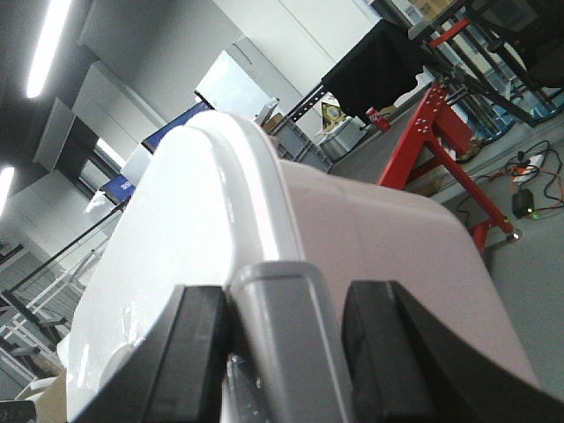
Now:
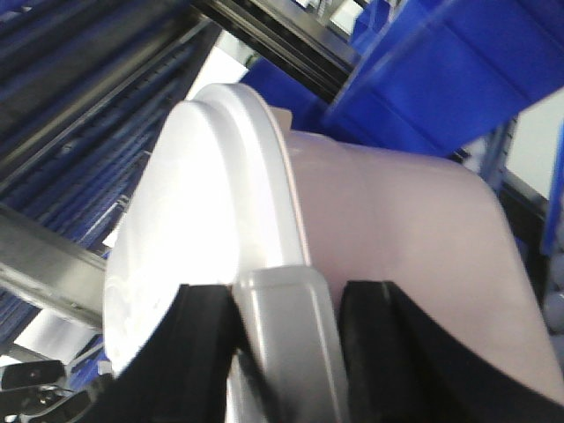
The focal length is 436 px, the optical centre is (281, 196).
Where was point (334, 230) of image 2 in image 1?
[476, 279]
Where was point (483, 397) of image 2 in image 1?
on the gripper
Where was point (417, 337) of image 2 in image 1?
on the gripper
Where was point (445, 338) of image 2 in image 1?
on the gripper
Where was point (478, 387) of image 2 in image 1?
on the gripper
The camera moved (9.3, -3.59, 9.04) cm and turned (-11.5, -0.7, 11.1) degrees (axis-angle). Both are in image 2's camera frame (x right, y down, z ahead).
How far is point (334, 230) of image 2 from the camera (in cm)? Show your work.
Match in image 1: (476, 279)
Lens distortion: small
Without the rotation = (476, 279) rotated by (11.5, 0.7, -11.1) degrees = (484, 152)
Shift in x = 484 - 334 = 150 px
Pixels from centre = 484 - 281 = 203 px
Depth = (focal length * move right - pixels from centre * move ahead) / shift = (436 * 9.3 - 203 * 9.04) / 150 = (4054.8 - 1835.12) / 150 = 2219.68 / 150 = 14.8 cm
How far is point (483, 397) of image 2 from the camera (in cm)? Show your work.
Match in image 1: it moves with the camera, so can't triangulate
Estimated depth: about 6.7 cm
